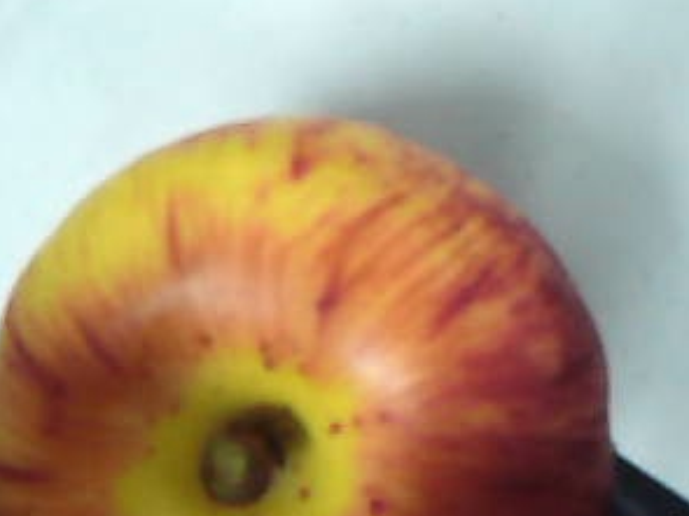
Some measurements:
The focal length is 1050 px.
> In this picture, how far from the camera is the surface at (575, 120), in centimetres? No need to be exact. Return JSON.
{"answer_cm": 17}
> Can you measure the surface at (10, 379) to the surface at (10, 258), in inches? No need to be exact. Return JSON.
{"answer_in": 3}
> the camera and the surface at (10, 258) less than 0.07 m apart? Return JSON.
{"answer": false}
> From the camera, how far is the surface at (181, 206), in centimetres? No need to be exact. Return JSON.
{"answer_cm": 10}
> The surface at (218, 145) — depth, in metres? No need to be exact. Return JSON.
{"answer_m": 0.10}
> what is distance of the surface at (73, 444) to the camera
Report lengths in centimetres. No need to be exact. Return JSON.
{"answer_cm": 10}
